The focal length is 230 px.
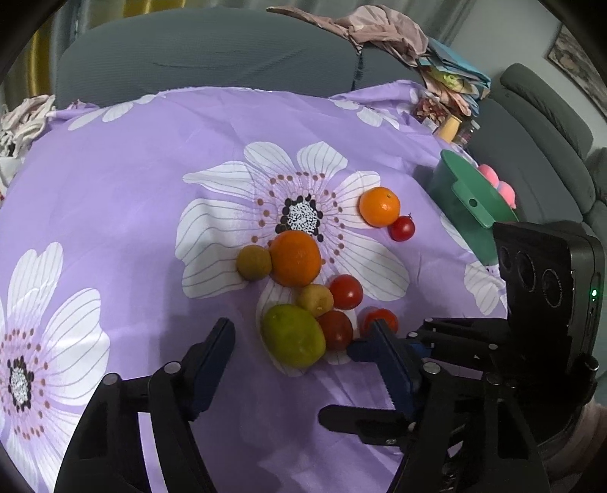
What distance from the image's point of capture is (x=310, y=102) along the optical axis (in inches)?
16.35

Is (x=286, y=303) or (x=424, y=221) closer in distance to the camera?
(x=286, y=303)

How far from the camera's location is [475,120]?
0.588 metres

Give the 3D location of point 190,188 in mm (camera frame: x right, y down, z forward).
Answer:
(-93, -59, 173)

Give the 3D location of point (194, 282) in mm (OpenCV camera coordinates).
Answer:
(-69, 15, 138)

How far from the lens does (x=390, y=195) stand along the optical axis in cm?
23.4

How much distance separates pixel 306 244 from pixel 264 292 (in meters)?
0.046

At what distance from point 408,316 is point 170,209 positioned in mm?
231

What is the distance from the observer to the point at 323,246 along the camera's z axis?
221mm

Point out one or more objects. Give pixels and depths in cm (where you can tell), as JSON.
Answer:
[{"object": "grey sofa", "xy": [213, 52]}, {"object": "tomato", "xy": [401, 229], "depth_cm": 24.6}, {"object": "green mango", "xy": [292, 336], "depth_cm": 13.7}, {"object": "green bowl", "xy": [466, 204], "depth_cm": 22.2}, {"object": "purple flowered cloth", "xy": [151, 197], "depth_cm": 17.8}]

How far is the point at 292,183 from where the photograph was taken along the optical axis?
8.42 inches

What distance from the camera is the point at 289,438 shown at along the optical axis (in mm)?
112

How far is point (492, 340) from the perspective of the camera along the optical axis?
0.110m

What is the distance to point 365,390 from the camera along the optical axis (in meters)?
0.151

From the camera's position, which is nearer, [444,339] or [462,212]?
[444,339]

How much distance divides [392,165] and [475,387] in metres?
0.350

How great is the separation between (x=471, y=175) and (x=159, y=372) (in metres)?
0.507

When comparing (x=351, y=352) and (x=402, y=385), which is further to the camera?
(x=351, y=352)
